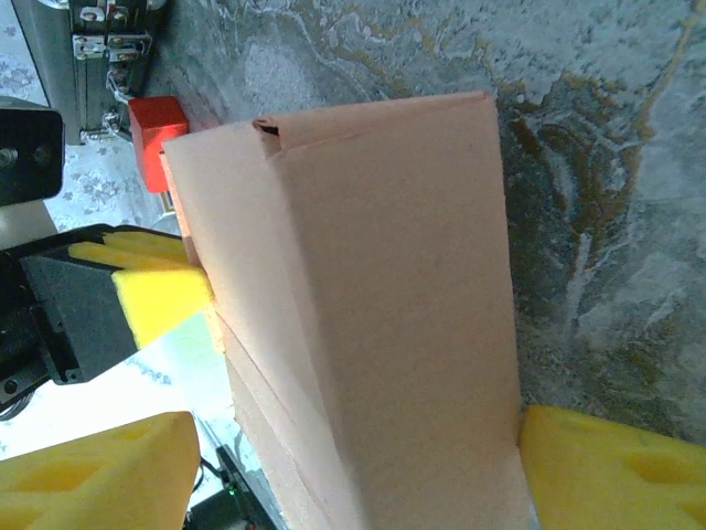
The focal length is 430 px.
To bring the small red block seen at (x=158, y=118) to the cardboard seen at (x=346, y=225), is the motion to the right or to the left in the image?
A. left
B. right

B

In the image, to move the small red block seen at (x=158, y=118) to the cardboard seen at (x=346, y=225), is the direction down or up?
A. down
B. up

A

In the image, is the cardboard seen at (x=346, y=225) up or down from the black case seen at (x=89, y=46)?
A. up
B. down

B

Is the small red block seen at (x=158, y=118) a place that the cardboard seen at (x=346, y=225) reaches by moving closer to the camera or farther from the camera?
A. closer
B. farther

B

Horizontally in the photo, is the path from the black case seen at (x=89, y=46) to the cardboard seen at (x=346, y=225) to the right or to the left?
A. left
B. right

B

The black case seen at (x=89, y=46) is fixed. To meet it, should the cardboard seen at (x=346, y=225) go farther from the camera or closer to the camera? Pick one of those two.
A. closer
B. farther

B

